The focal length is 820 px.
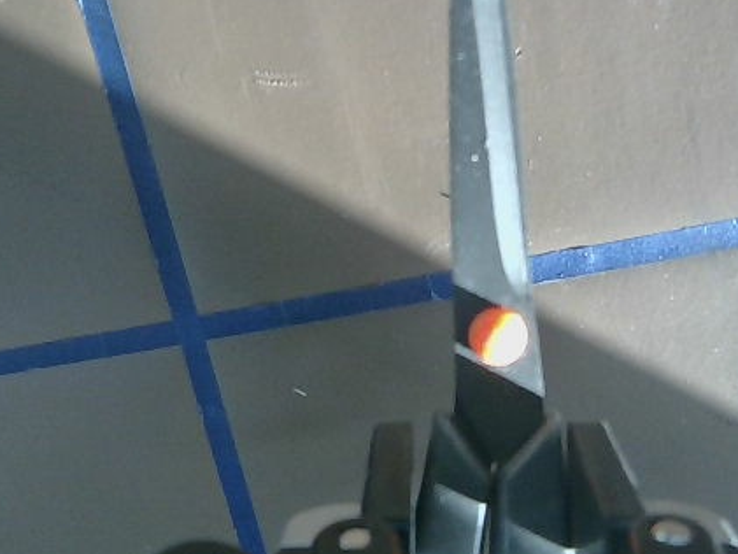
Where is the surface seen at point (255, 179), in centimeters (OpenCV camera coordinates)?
(-4.0, -3.4, 29.3)

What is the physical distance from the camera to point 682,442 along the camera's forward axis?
29.3cm

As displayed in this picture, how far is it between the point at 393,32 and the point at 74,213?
5.24 inches

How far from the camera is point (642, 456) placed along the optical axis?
0.297 m

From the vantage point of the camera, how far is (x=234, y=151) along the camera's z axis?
0.291 meters

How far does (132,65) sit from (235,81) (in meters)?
0.037

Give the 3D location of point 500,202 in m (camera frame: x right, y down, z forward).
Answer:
(0.023, -0.013, 0.143)

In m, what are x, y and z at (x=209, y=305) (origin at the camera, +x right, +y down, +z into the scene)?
(-0.058, 0.011, 0.308)

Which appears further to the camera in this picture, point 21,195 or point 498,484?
point 21,195

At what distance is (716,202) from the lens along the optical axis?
269mm

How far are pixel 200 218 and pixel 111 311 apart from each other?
51 mm

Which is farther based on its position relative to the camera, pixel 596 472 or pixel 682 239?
pixel 682 239

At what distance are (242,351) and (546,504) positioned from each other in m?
0.189

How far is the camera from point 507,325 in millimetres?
142

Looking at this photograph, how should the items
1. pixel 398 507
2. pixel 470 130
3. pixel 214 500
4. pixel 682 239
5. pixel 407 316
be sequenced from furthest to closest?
1. pixel 214 500
2. pixel 407 316
3. pixel 682 239
4. pixel 470 130
5. pixel 398 507

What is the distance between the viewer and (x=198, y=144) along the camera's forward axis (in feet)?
0.960

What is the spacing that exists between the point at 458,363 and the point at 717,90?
17.0 cm

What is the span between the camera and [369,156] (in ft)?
0.932

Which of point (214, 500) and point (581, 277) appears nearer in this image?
point (581, 277)

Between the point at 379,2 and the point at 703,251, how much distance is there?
0.139m

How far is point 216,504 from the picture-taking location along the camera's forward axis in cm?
32.9

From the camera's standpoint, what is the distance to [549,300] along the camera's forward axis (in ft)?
0.943

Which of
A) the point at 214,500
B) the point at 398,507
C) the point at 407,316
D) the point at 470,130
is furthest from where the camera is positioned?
the point at 214,500
